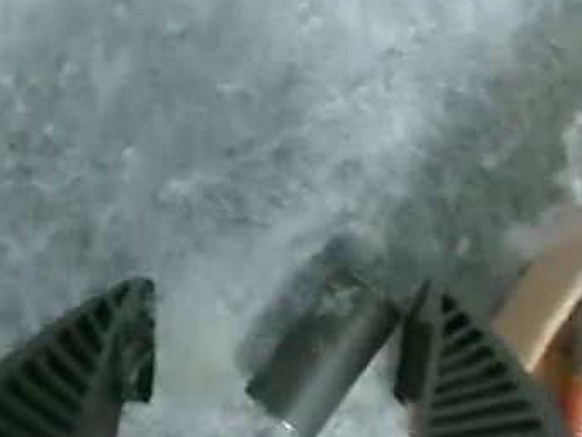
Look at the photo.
Query: What's the distance from my viewpoint to pixel (430,195)? Tell me briefly.
Result: Along the camera's viewing axis, pixel (430,195) is 184 mm out.
Query: What distance is there between pixel (519,192) and the short dark metal tube sleeve seen at (325,355)? Use a full sentence.
Result: From pixel (519,192) to the short dark metal tube sleeve seen at (325,355) it is 61 mm.
Query: Tell me how far into the scene the short dark metal tube sleeve seen at (325,355) sits, measured from the camera. Use a full sentence.
Result: In this image, the depth of the short dark metal tube sleeve seen at (325,355) is roughly 166 mm.
Query: How far does pixel (239,309) lie from the point of view of this shot? Tell me briefly.
Result: Pixel (239,309) is at a depth of 176 mm.
